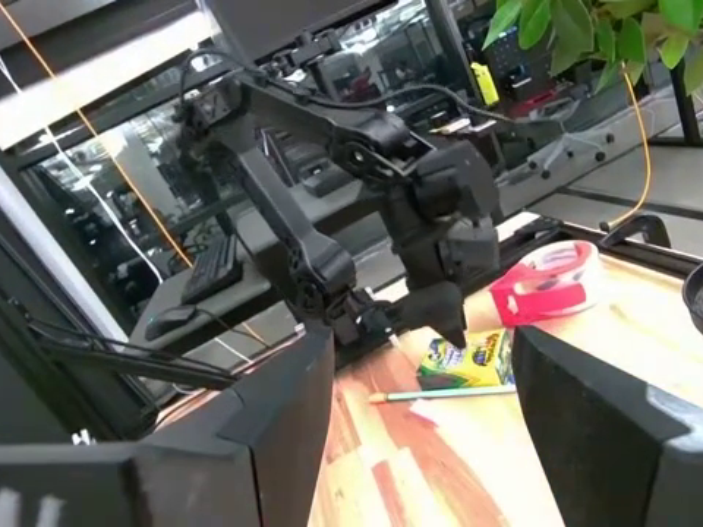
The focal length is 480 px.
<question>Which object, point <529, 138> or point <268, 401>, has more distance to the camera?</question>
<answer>point <529, 138></answer>
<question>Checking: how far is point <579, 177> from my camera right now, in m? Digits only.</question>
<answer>3.51</answer>
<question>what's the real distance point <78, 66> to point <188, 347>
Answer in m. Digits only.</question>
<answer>3.18</answer>
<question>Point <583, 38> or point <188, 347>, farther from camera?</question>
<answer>point <188, 347></answer>
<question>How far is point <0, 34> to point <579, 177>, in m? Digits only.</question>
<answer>4.09</answer>
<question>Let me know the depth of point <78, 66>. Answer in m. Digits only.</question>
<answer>3.36</answer>
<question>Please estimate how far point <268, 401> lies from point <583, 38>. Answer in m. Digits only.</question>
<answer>0.27</answer>
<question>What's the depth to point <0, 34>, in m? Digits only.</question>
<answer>3.17</answer>
